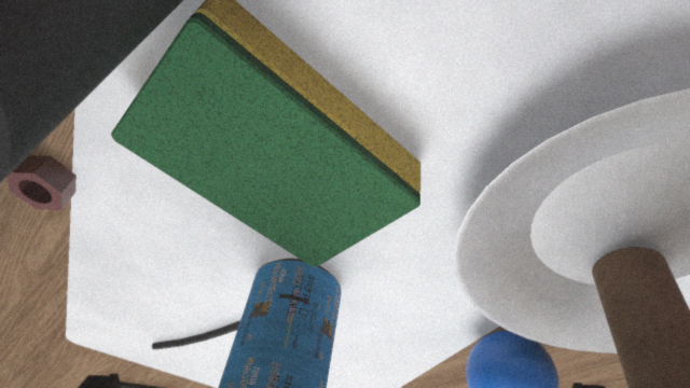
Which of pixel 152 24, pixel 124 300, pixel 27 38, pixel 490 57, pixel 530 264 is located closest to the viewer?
pixel 27 38

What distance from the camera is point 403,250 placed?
0.790 feet

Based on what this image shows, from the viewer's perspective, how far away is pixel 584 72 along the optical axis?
6.27 inches

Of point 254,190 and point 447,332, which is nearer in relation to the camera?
point 254,190

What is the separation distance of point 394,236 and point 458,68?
0.324 ft

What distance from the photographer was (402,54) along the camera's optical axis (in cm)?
16.3

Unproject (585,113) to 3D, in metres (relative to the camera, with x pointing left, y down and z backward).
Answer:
(-0.092, -0.031, -0.170)

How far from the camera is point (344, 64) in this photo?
16.9 cm

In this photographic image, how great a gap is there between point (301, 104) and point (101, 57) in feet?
0.230

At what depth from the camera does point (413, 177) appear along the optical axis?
183mm

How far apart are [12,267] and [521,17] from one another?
0.347 m

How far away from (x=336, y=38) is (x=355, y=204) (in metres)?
0.064

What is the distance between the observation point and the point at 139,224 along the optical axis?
255 mm

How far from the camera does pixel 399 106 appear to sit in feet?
0.587

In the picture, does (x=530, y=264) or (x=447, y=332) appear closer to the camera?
(x=530, y=264)

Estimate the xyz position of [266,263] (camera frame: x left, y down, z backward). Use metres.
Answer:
(0.045, 0.040, -0.258)

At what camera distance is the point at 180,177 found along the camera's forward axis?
185mm
